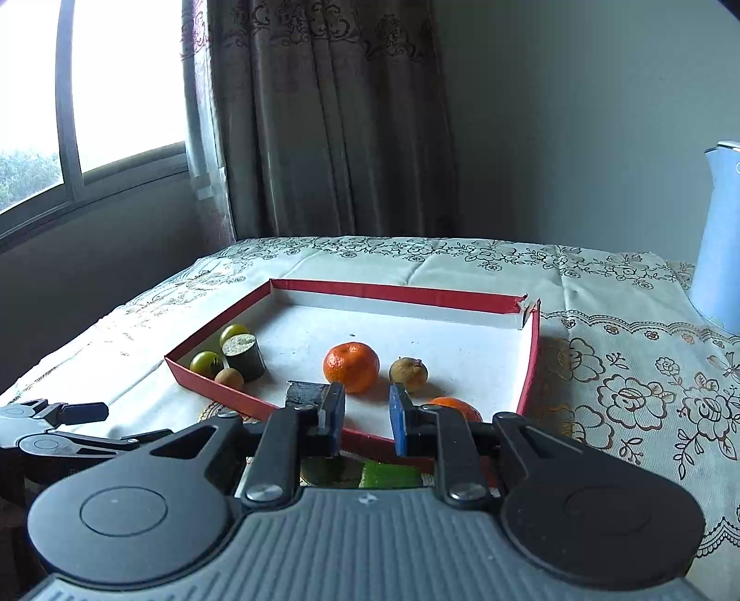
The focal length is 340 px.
- Along the viewing direction, how far away is the spot at (216, 43) (centimeters)? Just the number.
= 59.7
- Along the viewing direction, how far away is the spot at (638, 242) (centimeters)? Just the number.
= 76.5
- Along the viewing direction, how far away is the spot at (315, 145) (centimeters)? Just the number.
= 84.9
- Along the viewing direction, how far away is the spot at (526, 96) (centimeters)? Just the number.
= 86.7
- Along the viewing direction, how far away is the spot at (90, 144) (centimeters)? Just the number.
= 64.8
- Along the viewing direction, how far away is the spot at (381, 415) (centimeters)? Just the number.
= 25.2
- What depth does the camera see the spot at (126, 181) at (centimeters)? Just the number.
= 72.9
- How far is the spot at (216, 43) from the spot at (315, 145) (centimeters)? Just the number.
= 39.8
